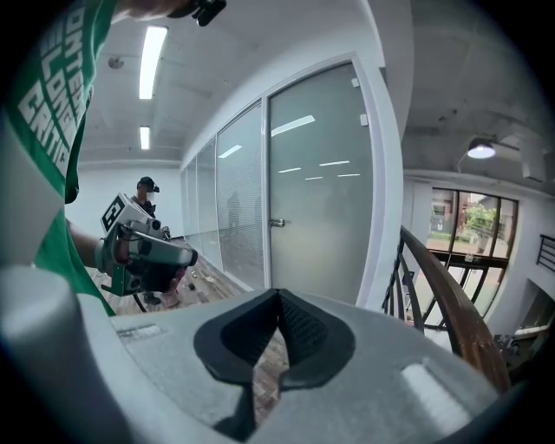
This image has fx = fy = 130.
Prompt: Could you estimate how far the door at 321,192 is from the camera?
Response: Roughly 0.91 meters

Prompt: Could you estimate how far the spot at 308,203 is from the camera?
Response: Roughly 0.99 meters

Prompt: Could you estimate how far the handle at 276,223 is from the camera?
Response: Roughly 1.21 meters

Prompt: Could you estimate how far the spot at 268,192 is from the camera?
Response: Roughly 1.24 meters

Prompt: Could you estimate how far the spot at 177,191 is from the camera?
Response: Roughly 3.88 meters

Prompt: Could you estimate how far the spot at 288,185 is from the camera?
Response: Roughly 1.09 meters

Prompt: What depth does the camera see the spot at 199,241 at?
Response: Roughly 2.80 meters

